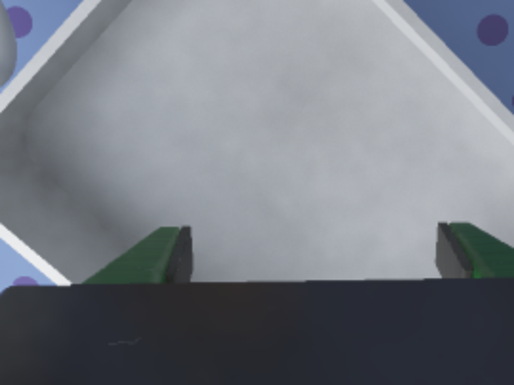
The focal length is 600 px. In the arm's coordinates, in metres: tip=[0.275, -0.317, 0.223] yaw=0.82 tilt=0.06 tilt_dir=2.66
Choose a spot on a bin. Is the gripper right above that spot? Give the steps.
Bin: pixel (263, 117)
Going straight down, the gripper lands at: (303, 108)
Error right in the image ≈ -0.017 m
Error up in the image ≈ -0.004 m
Image right, in the arm's axes = (cos(yaw), sin(yaw)) = (cos(0.82), sin(0.82)) = (0.682, 0.731)
Image up, in the arm's axes = (-sin(yaw), cos(yaw)) = (-0.731, 0.682)
Move = error right × image right + error up × image up = -0.017 × (0.682, 0.731) + (-0.004) × (-0.731, 0.682) = (-0.009, -0.015) m
Goal = tip + move = (0.275, -0.317) + (-0.009, -0.015) = (0.266, -0.332) m
Distance to move = √((-0.009)² + (-0.015)²) = 0.017 m
Lined up (within 0.02 m)? 0.017 < 0.02, so yes
